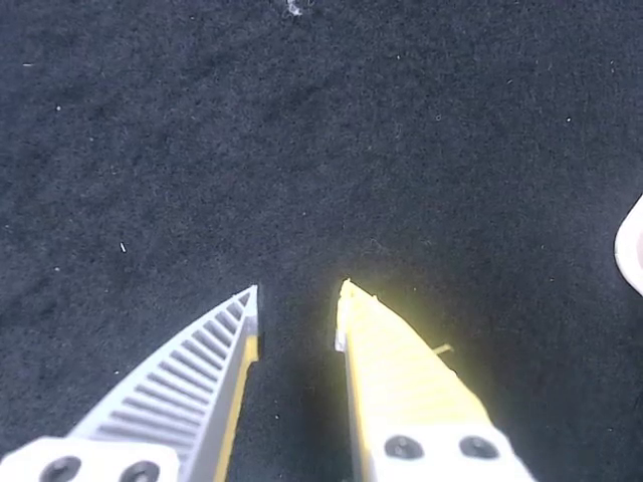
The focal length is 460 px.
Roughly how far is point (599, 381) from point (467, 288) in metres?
0.066

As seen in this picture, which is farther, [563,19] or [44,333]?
[563,19]

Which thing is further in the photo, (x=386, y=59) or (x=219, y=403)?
(x=386, y=59)

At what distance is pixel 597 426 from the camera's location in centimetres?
18.2

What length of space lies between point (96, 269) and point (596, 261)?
0.648 feet

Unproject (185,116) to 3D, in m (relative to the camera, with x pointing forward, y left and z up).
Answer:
(0.175, 0.047, 0.045)

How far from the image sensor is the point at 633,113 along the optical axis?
20.6cm

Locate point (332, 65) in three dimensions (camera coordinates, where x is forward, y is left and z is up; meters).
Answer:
(0.187, -0.009, 0.069)

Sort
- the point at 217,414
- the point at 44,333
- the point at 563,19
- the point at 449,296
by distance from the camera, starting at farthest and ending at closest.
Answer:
the point at 563,19 > the point at 449,296 > the point at 44,333 > the point at 217,414

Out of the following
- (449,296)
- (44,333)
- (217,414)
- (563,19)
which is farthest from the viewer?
(563,19)

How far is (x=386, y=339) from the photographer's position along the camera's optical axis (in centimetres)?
10.9

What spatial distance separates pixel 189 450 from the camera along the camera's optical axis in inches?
3.02

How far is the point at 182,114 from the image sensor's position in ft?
0.572

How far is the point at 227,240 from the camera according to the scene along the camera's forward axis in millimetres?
170

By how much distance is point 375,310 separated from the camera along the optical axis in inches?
4.82

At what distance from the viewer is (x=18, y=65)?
0.550 feet

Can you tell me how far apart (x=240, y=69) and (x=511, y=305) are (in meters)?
0.143

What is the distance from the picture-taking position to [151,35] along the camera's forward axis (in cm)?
17.7

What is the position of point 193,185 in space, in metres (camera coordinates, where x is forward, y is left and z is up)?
(0.171, 0.044, 0.019)

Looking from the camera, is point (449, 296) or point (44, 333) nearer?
point (44, 333)

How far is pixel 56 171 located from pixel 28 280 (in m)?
0.040

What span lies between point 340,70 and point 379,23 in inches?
1.11

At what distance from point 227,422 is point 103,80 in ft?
0.449
